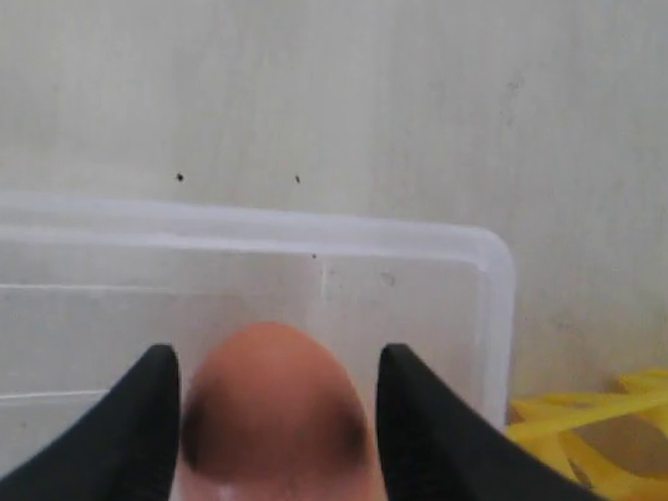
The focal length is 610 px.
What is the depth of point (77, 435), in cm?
8.5
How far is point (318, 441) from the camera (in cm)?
11.2
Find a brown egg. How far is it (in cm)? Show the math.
Location: (278, 445)
Endpoints: (182, 435), (370, 435)
Size in pixels = 370 - 182 = 188 px
Real size ≈ 3.7 cm
Distance = focal length · real size / size in pixels = 610 · 3.7 / 188 = 12.0 cm
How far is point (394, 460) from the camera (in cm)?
11.6
